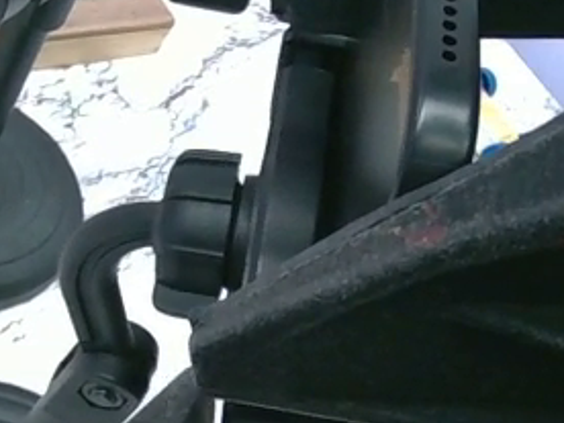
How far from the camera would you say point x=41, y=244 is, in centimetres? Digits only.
35
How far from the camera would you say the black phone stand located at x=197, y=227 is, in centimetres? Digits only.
14
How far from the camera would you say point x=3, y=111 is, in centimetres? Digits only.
31
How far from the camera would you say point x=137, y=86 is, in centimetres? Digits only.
46
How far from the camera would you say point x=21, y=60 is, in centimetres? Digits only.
29
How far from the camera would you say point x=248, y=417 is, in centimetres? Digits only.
12
